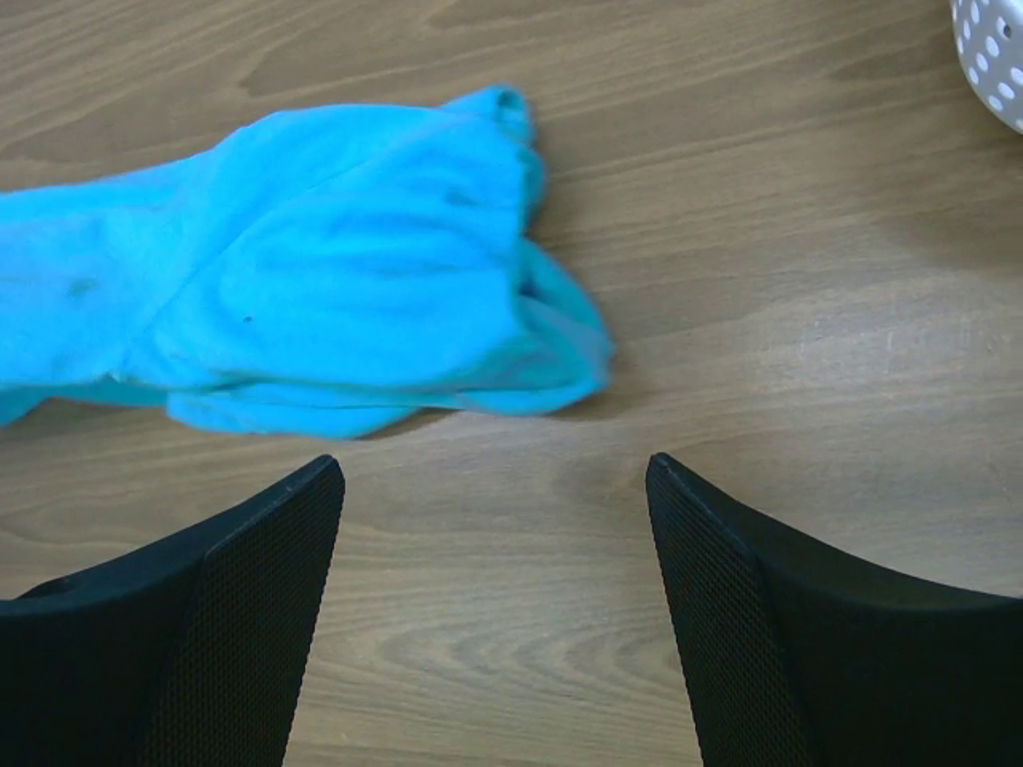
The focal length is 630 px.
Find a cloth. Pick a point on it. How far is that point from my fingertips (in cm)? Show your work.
Where the fingertips would meet: pixel (490, 470), depth ~ 14.9 cm
Cloth: pixel (325, 275), depth ~ 24.1 cm
Ahead = object depth - fingertip depth = 24.1 - 14.9 = 9.2 cm
Right of the fingertips ~ -6.7 cm
Down from the fingertips ~ -6.2 cm
Distance = sqrt(ahead**2 + right**2 + down**2) = sqrt(9.2**2 + (-6.7)**2 + (-6.2)**2) = 13.0 cm
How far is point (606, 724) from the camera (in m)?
0.24
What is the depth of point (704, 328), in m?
0.24
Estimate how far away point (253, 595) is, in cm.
10.0
